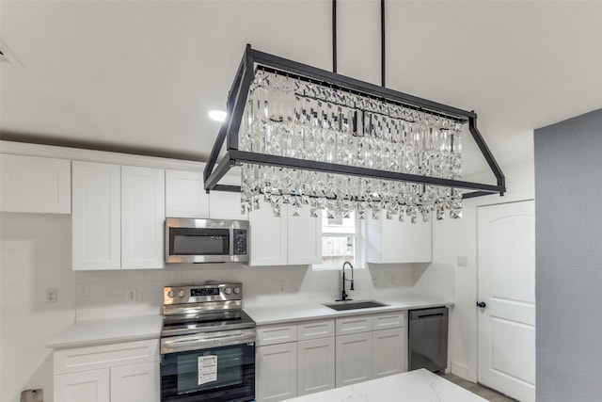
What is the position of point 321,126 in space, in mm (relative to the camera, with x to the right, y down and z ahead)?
(70, -256, 1163)

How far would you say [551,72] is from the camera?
1.56 metres

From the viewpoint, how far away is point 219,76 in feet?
5.27

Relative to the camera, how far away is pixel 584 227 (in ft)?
6.85

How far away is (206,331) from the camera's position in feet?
8.88

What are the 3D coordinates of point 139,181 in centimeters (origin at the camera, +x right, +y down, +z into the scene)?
(-137, -17, 285)

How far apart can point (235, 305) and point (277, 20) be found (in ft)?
9.04

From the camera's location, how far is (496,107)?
6.50ft

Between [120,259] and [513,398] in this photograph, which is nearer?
[120,259]

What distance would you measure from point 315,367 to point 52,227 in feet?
8.58

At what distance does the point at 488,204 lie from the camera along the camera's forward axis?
144 inches

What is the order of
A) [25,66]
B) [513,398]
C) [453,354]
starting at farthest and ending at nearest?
[453,354] > [513,398] > [25,66]

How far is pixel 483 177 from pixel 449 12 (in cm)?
304

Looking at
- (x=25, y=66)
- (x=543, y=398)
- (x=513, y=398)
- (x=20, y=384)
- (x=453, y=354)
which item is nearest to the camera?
(x=25, y=66)

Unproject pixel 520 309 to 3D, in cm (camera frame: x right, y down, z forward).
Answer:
(214, 105, 329)

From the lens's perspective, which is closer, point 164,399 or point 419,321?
point 164,399

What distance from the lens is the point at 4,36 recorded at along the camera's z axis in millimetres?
1268

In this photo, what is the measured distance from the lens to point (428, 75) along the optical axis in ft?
5.28

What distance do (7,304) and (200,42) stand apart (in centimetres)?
279

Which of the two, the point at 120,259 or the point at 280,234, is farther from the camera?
the point at 280,234

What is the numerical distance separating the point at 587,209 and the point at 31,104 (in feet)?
11.1

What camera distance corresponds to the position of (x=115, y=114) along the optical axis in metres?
2.10

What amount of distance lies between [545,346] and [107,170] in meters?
3.48
